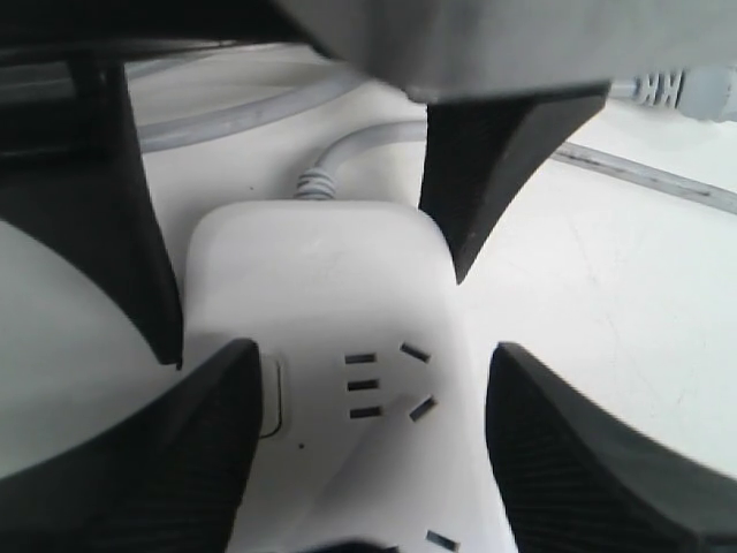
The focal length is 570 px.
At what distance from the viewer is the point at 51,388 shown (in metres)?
0.14

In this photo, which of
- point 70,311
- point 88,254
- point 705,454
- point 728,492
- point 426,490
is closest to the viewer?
point 728,492

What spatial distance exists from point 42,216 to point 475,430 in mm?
99

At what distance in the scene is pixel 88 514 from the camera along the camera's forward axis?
0.180 feet

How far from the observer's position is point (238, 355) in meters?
0.11

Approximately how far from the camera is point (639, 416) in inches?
7.08

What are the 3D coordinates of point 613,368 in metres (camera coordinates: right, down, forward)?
(0.079, 0.035, 0.184)

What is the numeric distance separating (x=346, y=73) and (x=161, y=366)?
11.5 centimetres

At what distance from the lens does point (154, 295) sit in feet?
0.39

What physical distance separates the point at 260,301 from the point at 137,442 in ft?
0.20

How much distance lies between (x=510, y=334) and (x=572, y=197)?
0.06 m

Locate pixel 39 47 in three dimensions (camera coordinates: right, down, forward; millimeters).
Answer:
(-45, -29, 78)

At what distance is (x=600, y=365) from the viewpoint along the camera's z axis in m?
0.18

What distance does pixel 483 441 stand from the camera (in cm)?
13.2

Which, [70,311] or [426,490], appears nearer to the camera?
[426,490]

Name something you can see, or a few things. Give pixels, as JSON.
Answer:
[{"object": "cord", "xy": [310, 180]}]

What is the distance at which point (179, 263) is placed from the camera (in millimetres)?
162

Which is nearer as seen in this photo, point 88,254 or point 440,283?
point 88,254
